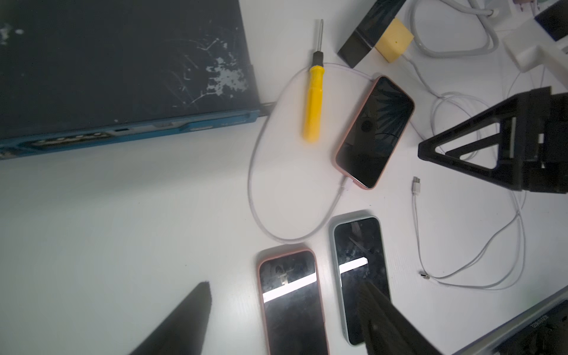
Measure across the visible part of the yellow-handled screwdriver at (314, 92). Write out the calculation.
True size ≈ 16.6 cm
Edges: (310, 142), (322, 19)
Apparent size = √((322 − 310)² + (142 − 19)²) = 124 px
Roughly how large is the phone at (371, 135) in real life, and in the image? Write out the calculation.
True size ≈ 14.9 cm
Edges: (350, 177), (398, 86)
Apparent size = √((398 − 350)² + (177 − 86)²) = 103 px
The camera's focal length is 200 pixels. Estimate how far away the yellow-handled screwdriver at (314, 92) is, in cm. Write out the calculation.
Depth = focal length × true size ÷ apparent size = 200 × 16.6 ÷ 124 = 26.8 cm
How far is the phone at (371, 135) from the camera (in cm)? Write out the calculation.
Depth = focal length × true size ÷ apparent size = 200 × 14.9 ÷ 103 = 28.9 cm
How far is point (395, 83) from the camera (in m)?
0.29
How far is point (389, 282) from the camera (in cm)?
28.0
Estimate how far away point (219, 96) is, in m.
0.20
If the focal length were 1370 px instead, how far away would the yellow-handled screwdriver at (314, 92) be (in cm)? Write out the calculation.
Depth = focal length × true size ÷ apparent size = 1370 × 16.6 ÷ 124 = 183.4 cm
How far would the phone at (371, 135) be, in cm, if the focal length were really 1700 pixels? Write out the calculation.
Depth = focal length × true size ÷ apparent size = 1700 × 14.9 ÷ 103 = 245.9 cm
